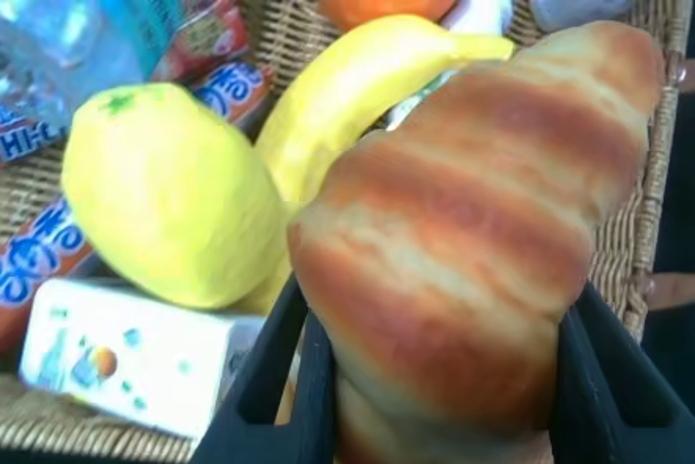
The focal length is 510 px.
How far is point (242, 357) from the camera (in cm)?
18.3
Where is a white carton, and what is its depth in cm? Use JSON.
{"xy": [132, 354], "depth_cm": 17.6}
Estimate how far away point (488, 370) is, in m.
0.088
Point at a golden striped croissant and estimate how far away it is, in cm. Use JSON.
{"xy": [463, 269], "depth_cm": 8.7}
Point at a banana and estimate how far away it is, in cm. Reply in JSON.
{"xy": [353, 79], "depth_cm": 21.3}
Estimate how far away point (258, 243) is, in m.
0.174
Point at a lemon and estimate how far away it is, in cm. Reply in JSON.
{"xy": [170, 198], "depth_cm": 14.6}
